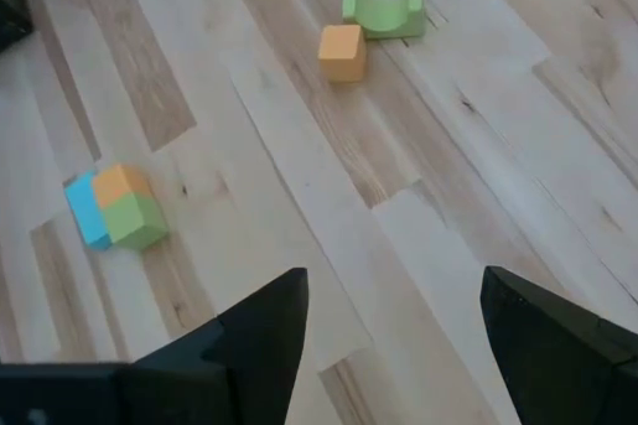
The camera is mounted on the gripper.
**Current distance from fingertips to the orange block @ (342,52)?**
232 mm

**what's the forward distance to the green block @ (382,10) from the fingertips along the approach axis**
255 mm

**How much should the hand move up or down, in its own frame, to line up with the green block @ (382,10)?**
up by 97 mm

